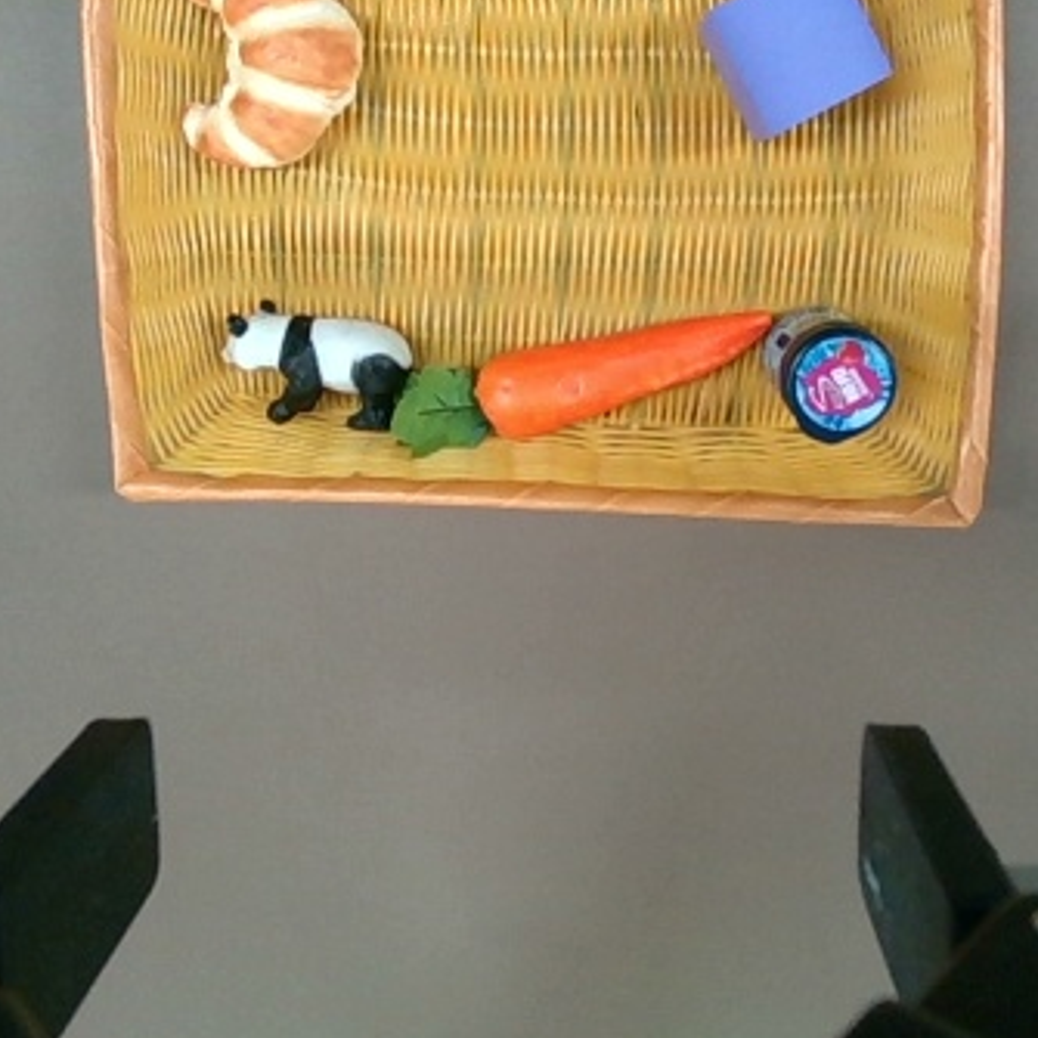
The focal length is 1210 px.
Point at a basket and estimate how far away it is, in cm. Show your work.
Pixel: (543, 175)
Endpoints: (93, 178), (998, 199)
Size in pixels = √((998 - 93)² + (199 - 178)²) = 905 px
True size ≈ 39.7 cm
Depth = focal length · true size / size in pixels = 1210 · 39.7 / 905 = 53.1 cm
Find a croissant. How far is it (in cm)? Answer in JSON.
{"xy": [286, 32], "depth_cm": 52.8}
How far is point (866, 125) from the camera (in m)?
0.57
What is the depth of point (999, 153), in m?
0.51
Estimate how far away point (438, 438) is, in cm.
56.1
